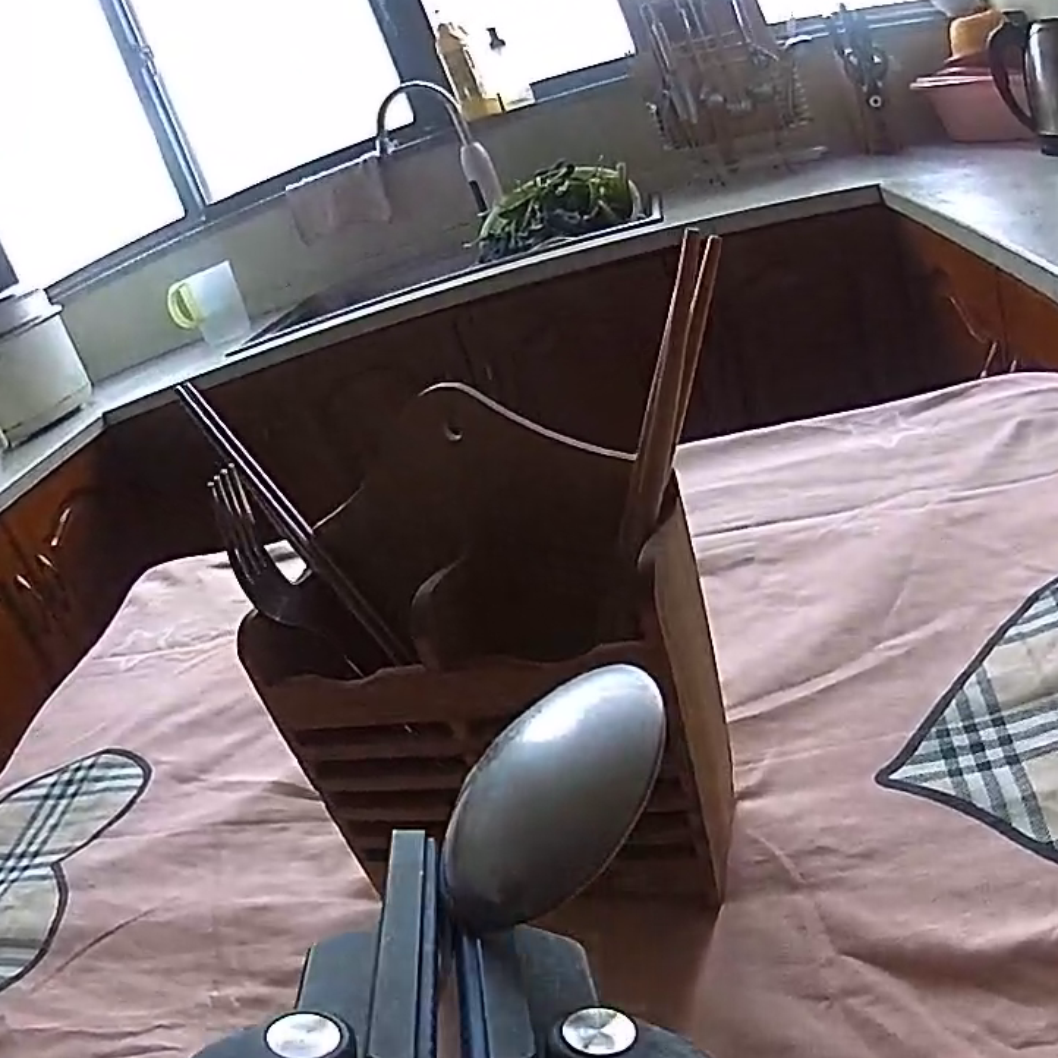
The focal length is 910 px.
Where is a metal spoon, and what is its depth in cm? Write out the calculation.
Position in the image: (556, 792)
Endpoints: (463, 925), (643, 672)
Apparent size = sqrt((643 - 463)^2 + (925 - 672)^2) = 310 px
Physical size: about 3.6 cm
Distance from the camera = focal length * physical size / apparent size = 910 * 3.6 / 310 = 10.6 cm
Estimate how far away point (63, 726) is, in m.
0.611
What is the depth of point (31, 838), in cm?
50.0
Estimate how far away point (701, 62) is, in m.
1.385
